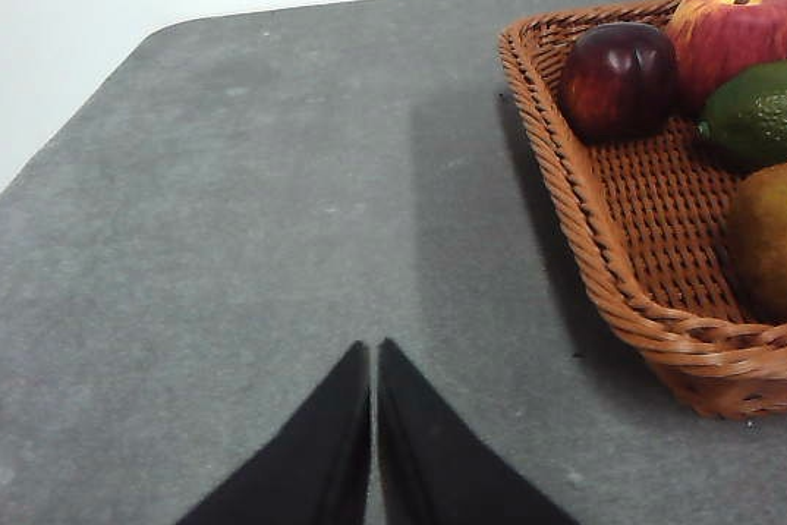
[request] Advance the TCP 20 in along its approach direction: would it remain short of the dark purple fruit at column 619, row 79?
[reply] no
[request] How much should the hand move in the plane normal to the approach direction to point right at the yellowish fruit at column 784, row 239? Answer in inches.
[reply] The gripper should go 5.7 in to the right and 1.0 in down.
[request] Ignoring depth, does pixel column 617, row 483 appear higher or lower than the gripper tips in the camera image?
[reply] Pixel column 617, row 483 is lower in the camera image.
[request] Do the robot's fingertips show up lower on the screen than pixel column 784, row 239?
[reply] Yes.
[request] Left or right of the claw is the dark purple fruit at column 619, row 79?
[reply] That's right.
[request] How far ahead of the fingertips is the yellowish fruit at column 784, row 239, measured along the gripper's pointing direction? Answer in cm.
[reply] 11.2 cm more.
